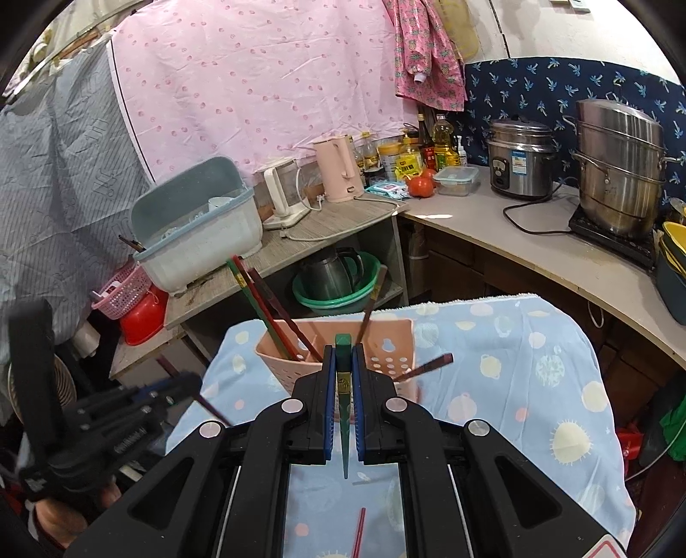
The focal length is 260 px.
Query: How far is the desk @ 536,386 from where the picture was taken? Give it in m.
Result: Approx. 0.291 m.
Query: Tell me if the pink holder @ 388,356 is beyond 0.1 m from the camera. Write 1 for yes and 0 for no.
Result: 1
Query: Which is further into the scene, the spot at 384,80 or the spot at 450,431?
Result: The spot at 384,80.
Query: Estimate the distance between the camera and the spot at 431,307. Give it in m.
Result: Approx. 0.504 m.
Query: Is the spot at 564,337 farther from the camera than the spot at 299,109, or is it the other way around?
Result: The spot at 299,109.
